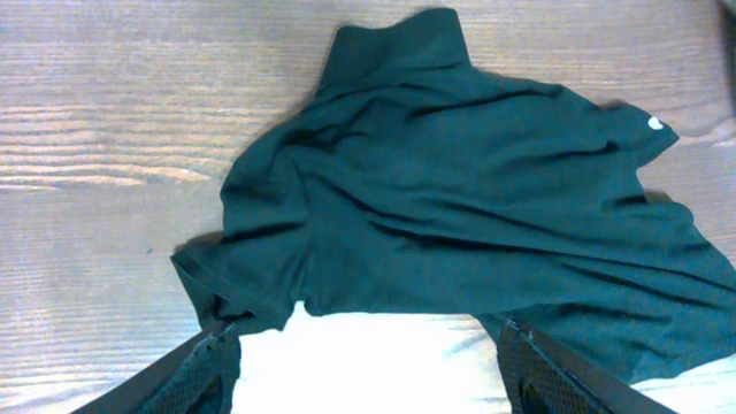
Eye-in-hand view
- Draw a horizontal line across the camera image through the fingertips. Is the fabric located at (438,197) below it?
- no
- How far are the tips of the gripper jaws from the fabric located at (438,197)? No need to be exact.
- 30cm
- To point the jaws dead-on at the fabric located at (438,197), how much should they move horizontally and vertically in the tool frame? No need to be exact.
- right: 7cm, then down: 9cm
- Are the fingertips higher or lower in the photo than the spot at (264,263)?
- lower
